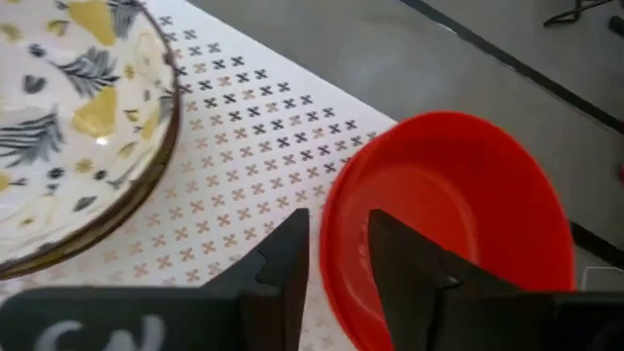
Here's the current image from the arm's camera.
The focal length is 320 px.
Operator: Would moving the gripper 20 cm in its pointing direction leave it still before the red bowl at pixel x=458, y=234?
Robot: No
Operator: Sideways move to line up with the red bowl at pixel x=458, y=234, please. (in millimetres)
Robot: Right by 81 mm
